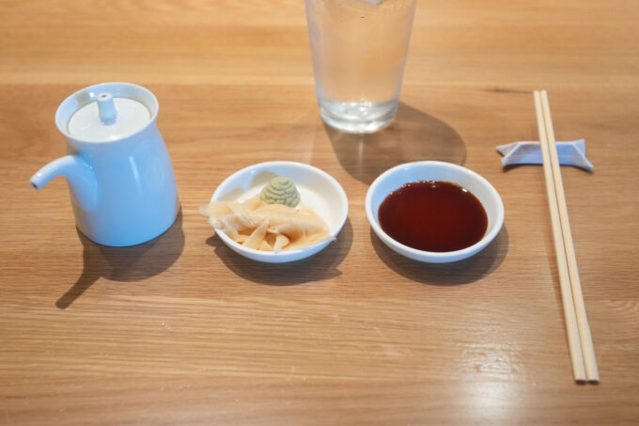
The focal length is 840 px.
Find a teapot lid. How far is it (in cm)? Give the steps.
Pixel: (108, 118)
Endpoints: (68, 126), (149, 112)
Size in the image = sqrt((149 - 68)**2 + (126 - 112)**2) = 82 px
Real size ~ 4.6 cm
Depth = focal length * real size / size in the image = 840 * 4.6 / 82 = 47.1 cm
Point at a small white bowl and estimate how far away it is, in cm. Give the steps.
Pixel: (309, 195)
Endpoints: (210, 198), (348, 204)
Size in the image = sqrt((348 - 210)**2 + (204 - 198)**2) = 138 px
Real size ~ 8.6 cm
Depth = focal length * real size / size in the image = 840 * 8.6 / 138 = 52.3 cm
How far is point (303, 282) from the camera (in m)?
0.48
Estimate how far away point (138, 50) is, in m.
0.67
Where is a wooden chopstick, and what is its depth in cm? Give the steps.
Pixel: (567, 243)
Endpoints: (541, 93), (592, 381)
Size in the image = sqrt((592 - 541)**2 + (381 - 93)**2) = 292 px
Real size ~ 16.3 cm
Depth = focal length * real size / size in the image = 840 * 16.3 / 292 = 46.9 cm
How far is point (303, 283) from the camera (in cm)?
48.5
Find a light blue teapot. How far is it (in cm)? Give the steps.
Pixel: (115, 164)
Endpoints: (96, 85), (133, 244)
Size in the image = sqrt((133 - 96)**2 + (244 - 85)**2) = 163 px
Real size ~ 9.2 cm
Depth = focal length * real size / size in the image = 840 * 9.2 / 163 = 47.4 cm
